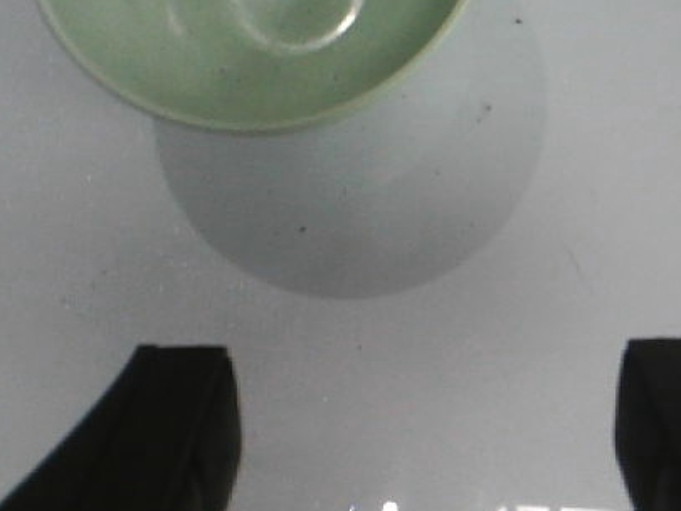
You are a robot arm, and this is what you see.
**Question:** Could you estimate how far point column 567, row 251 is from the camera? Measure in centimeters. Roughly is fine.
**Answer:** Maybe 27cm.

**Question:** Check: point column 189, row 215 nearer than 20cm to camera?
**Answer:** nope

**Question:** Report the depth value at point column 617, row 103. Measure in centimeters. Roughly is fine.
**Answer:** Looks like 28cm.

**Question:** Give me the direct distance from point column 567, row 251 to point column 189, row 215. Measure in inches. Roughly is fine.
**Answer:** Somewhere around 5in.

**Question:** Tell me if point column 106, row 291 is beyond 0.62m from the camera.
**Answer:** nope

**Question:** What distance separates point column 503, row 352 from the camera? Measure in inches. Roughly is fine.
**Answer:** It's roughly 11in from the lens.

